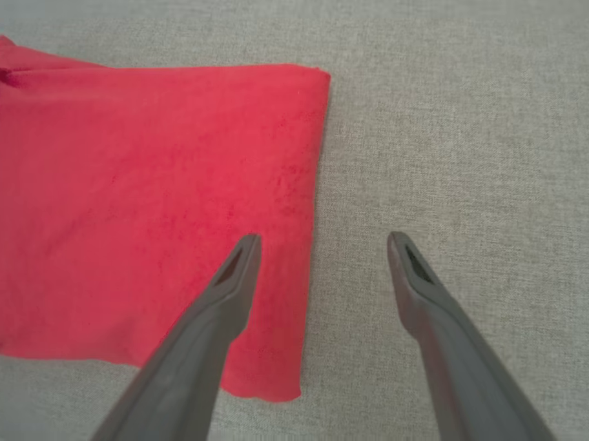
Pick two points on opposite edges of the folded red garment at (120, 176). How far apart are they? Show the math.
Physical size ≈ 15.8 cm
Endpoints: (103, 360), (131, 68)
Size in the image = √((131 − 103)² + (360 − 68)²) = 293 px
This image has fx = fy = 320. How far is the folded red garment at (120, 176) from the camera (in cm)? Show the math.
Depth = focal length × physical size ÷ size in the image = 320 × 15.8 ÷ 293 = 17.3 cm
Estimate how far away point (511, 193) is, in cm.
16.3
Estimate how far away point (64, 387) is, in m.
0.168
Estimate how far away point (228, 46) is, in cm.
20.2
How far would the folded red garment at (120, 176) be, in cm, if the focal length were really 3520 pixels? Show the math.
Depth = focal length × physical size ÷ size in the image = 3520 × 15.8 ÷ 293 = 189.8 cm
